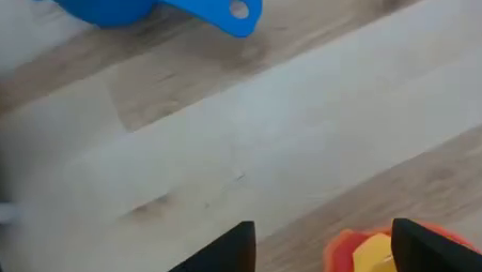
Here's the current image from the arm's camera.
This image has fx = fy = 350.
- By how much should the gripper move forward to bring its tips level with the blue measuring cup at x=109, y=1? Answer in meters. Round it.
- About 0.10 m.
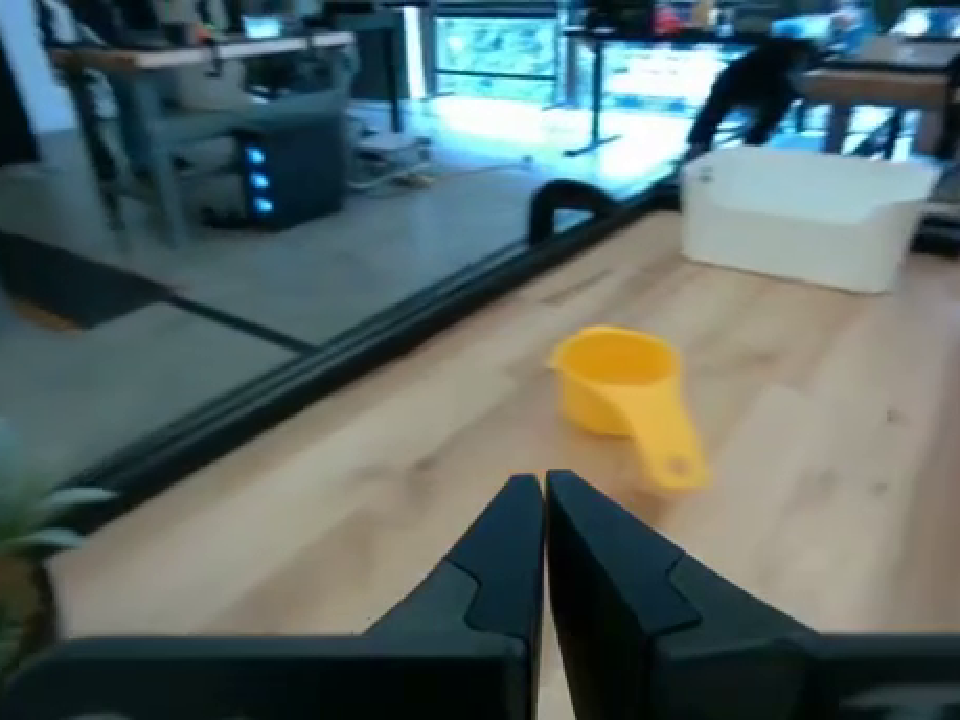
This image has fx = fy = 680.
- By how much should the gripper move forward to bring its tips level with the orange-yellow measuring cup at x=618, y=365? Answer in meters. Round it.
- About 0.31 m.
